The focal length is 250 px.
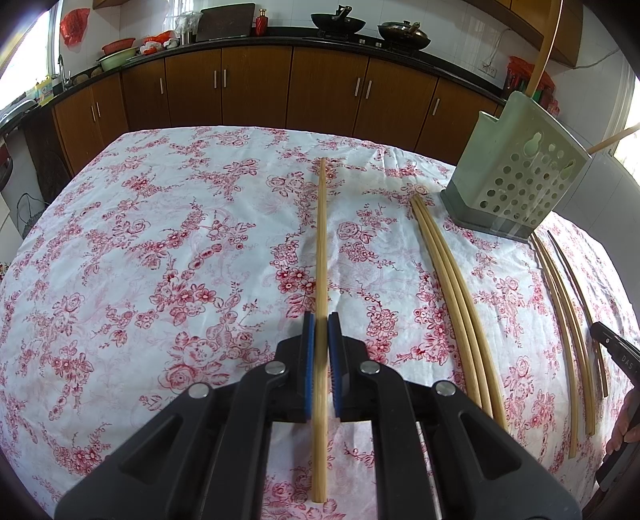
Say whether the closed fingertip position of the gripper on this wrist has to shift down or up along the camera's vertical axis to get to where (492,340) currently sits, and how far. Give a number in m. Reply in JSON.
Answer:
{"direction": "down", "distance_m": 0.021}

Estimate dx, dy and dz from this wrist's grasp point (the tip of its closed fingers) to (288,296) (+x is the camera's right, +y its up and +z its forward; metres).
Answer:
(-0.017, 0.015, 0.008)

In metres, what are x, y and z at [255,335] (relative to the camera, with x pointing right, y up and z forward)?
(-0.033, -0.038, 0.121)

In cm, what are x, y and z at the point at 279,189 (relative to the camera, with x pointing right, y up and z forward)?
(-3.2, 6.0, 19.9)

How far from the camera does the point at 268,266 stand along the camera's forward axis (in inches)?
5.86

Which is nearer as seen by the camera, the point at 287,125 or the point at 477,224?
the point at 477,224

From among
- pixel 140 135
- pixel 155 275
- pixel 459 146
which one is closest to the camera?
pixel 155 275

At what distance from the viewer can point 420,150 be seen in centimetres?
124.9

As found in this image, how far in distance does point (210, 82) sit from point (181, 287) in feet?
4.557

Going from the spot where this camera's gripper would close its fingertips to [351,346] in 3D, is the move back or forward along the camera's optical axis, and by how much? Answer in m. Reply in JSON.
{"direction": "back", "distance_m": 0.040}

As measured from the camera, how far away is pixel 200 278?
0.136 metres

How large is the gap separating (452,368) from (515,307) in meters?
0.096

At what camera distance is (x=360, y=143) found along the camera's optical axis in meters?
0.285

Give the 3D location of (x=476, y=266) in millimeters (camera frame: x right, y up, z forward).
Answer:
(134, -5, 178)

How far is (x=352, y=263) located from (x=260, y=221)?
72 millimetres

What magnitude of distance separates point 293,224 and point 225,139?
0.169 m

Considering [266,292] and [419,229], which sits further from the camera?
[419,229]

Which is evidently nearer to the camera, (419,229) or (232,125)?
(419,229)

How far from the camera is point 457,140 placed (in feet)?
3.786

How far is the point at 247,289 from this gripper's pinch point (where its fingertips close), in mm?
45

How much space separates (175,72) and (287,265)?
59.54 inches

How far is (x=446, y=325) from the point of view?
0.456 ft

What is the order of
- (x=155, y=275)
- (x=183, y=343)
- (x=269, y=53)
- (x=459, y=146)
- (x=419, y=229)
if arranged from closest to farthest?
(x=183, y=343), (x=155, y=275), (x=419, y=229), (x=269, y=53), (x=459, y=146)

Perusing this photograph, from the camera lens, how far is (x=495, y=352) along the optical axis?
0.129 m

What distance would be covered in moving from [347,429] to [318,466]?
0.077 ft

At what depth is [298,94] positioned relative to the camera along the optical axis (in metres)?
1.056

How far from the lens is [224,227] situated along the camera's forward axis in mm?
165
